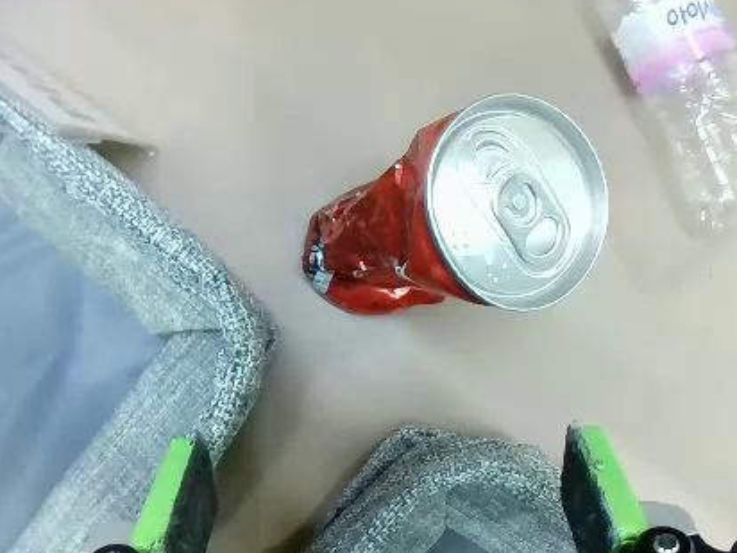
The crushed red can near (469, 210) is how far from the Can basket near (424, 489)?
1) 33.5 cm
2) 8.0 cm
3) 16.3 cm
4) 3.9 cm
2

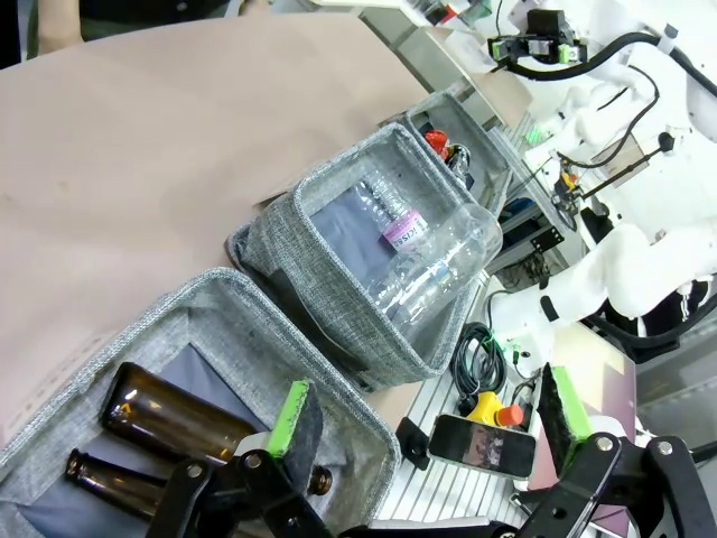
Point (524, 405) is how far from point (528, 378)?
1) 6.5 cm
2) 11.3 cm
1

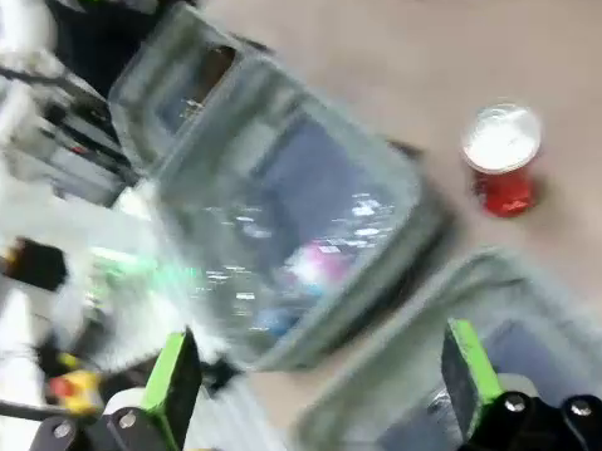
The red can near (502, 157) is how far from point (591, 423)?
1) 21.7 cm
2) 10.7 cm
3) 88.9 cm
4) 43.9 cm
1

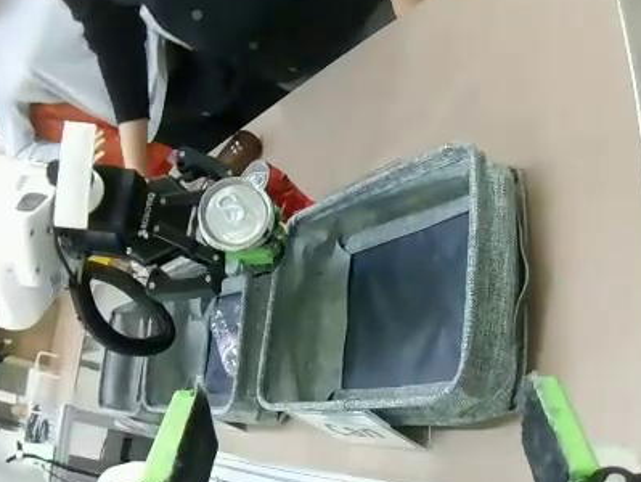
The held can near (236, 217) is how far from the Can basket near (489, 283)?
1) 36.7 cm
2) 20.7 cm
2

